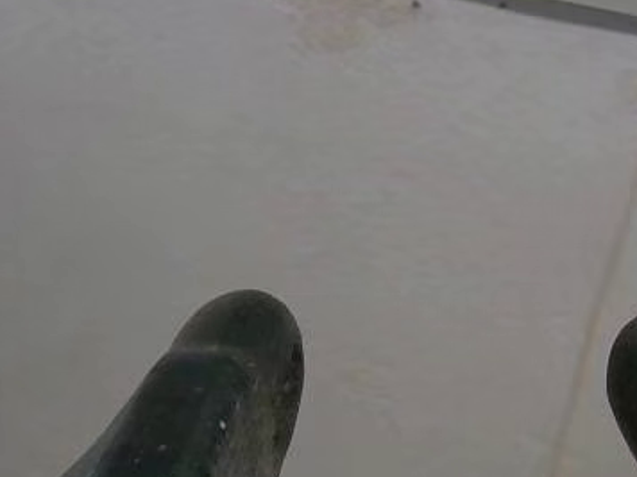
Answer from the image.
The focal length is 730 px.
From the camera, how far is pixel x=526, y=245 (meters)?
Approximately 0.54 meters.
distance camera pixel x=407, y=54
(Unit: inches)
The depth is 19 inches.
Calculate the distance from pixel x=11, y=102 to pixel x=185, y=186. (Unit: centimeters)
Roughly 12 centimeters in a straight line.
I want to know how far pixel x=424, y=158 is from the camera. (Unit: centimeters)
Pixel x=424, y=158 sits about 52 centimeters away.
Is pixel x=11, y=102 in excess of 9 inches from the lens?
yes
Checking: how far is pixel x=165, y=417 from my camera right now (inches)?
The camera is 3 inches from pixel x=165, y=417.
